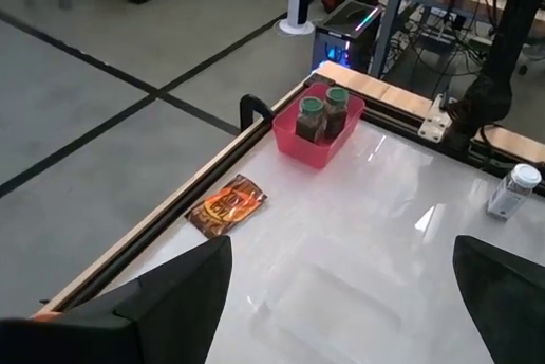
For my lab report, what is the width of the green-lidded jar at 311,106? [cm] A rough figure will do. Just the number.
5
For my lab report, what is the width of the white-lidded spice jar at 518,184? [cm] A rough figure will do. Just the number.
5
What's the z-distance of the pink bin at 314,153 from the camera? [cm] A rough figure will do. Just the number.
66
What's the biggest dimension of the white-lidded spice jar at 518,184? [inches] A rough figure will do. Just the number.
4
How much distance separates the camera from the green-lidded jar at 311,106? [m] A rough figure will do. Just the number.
0.63
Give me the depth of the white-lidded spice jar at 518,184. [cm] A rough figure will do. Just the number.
58
